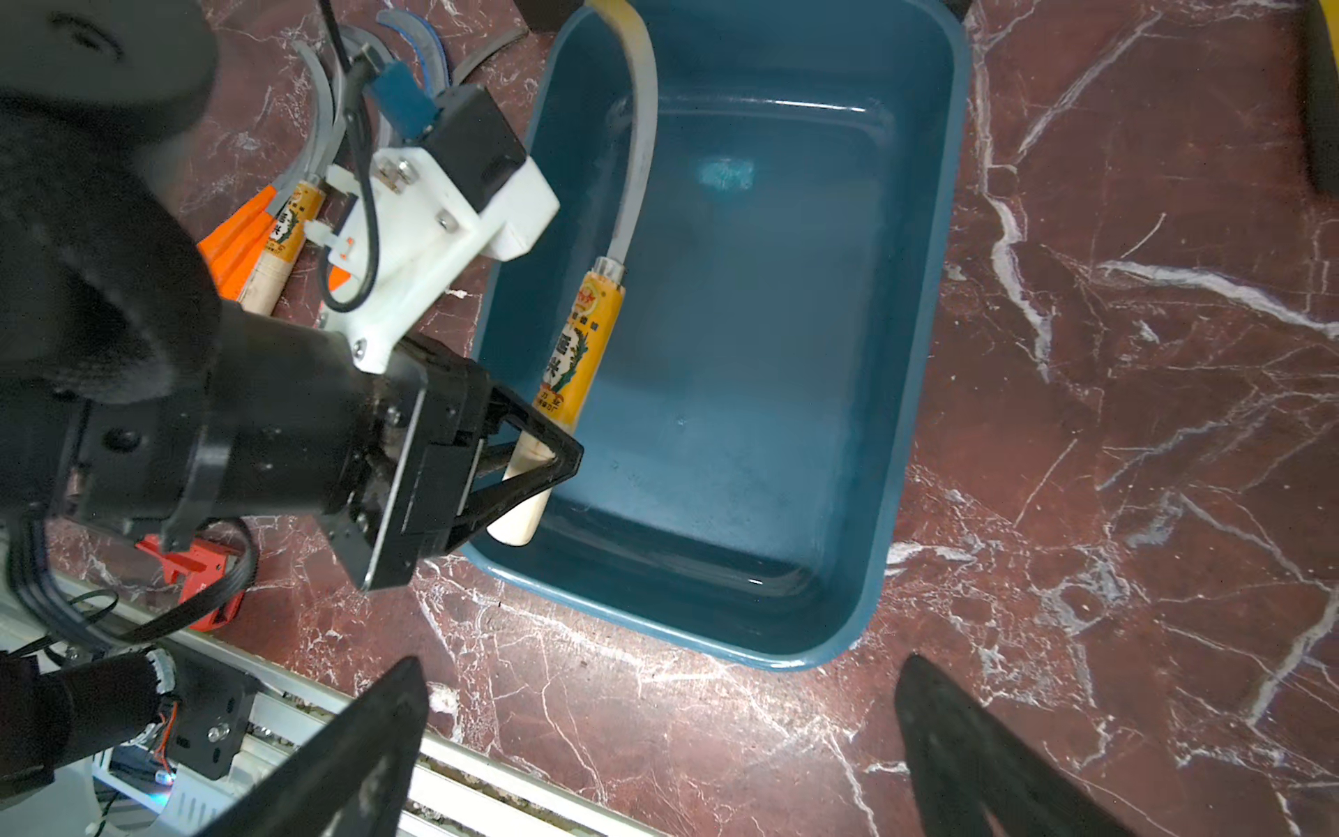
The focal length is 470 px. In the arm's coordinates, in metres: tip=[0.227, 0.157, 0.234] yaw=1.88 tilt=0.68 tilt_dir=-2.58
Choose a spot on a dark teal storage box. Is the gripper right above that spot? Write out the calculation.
Dark teal storage box: at (926, 289)
Going straight down, the gripper lands at: (728, 565)
Gap right in the image ~ 0.107 m
Gap up in the image ~ 0.134 m
Image right, in the arm's axes = (cos(yaw), sin(yaw)) = (cos(1.88), sin(1.88)) = (-0.304, 0.953)
Image up, in the arm's axes = (-sin(yaw), cos(yaw)) = (-0.953, -0.304)
Move = gap right * image right + gap up * image up = 0.107 * (-0.304, 0.953) + 0.134 * (-0.953, -0.304) = (-0.160, 0.061) m
Target = tip + move = (0.227, 0.157) + (-0.160, 0.061) = (0.067, 0.218) m
Distance to move = sqrt((-0.160)**2 + 0.061**2) = 0.171 m
Lined up (within 0.02 m)? 0.171 >= 0.02, so no
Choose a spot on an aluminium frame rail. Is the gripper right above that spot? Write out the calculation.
Aluminium frame rail: at (507, 781)
Going straight down, the gripper lands at: (728, 565)
Gap right in the image ~ -0.155 m
Gap up in the image ~ -0.140 m
Image right, in the arm's axes = (cos(yaw), sin(yaw)) = (cos(1.88), sin(1.88)) = (-0.304, 0.953)
Image up, in the arm's axes = (-sin(yaw), cos(yaw)) = (-0.953, -0.304)
Move = gap right * image right + gap up * image up = -0.155 * (-0.304, 0.953) + (-0.140) * (-0.953, -0.304) = (0.181, -0.105) m
Target = tip + move = (0.227, 0.157) + (0.181, -0.105) = (0.408, 0.052) m
Distance to move = sqrt(0.181**2 + (-0.105)**2) = 0.209 m
Lined up (within 0.02 m)? 0.209 >= 0.02, so no
